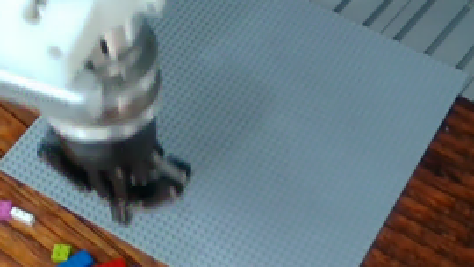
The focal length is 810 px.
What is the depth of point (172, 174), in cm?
62.6
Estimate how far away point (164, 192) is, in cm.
63.5
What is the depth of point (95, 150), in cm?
57.0
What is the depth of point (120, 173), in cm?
62.0
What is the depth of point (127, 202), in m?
0.672
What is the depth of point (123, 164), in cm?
61.5
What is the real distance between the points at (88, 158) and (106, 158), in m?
0.013
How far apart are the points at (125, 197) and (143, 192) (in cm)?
1.8
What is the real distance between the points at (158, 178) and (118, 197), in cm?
5.6
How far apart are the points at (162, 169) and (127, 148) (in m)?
0.053
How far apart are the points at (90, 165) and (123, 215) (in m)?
0.083
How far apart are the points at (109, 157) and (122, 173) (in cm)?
4.2
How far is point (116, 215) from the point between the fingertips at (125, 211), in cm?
1.5
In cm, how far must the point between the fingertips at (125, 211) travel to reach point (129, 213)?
1.5
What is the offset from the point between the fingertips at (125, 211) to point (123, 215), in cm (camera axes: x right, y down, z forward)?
0.1, 0.2, -1.8
